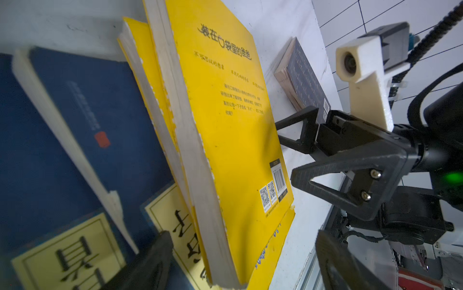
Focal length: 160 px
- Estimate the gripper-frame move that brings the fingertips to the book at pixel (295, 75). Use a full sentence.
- Measured from the fingertips in the gripper frame, the book at pixel (295, 75) lies 9.9 centimeters right, 6.2 centimeters up and 25.1 centimeters forward.
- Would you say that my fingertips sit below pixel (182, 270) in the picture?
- No.
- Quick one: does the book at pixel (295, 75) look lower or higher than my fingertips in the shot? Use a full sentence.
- The book at pixel (295, 75) is higher in the shot.
